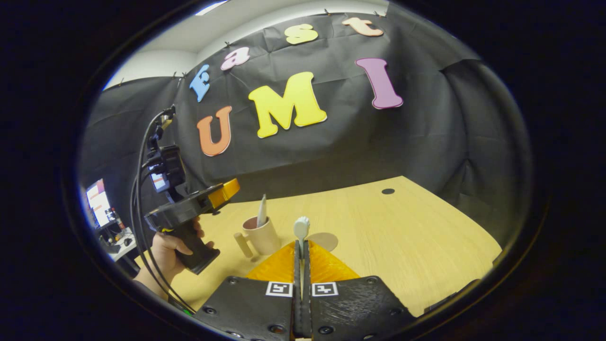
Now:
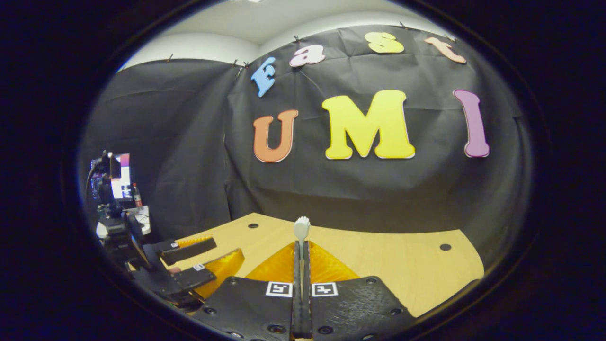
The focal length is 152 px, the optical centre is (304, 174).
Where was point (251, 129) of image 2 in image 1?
[196, 131]
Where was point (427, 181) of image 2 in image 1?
[346, 137]
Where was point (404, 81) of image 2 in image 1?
[314, 62]
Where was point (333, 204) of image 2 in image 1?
[273, 174]
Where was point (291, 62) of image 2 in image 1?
[222, 67]
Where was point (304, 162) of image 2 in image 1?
[241, 146]
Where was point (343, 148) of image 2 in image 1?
[269, 126]
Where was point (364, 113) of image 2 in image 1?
[281, 96]
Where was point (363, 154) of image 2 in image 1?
[286, 127]
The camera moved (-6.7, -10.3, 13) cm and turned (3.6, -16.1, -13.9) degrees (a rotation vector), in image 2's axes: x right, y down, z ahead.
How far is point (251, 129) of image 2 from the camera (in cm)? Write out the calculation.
Match in image 1: (196, 131)
Lens distortion: too large to triangulate
Depth by eye ≈ 85.8 cm
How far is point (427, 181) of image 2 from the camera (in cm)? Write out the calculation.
Match in image 1: (346, 137)
Lens distortion: too large to triangulate
Depth by eye ≈ 40.7 cm
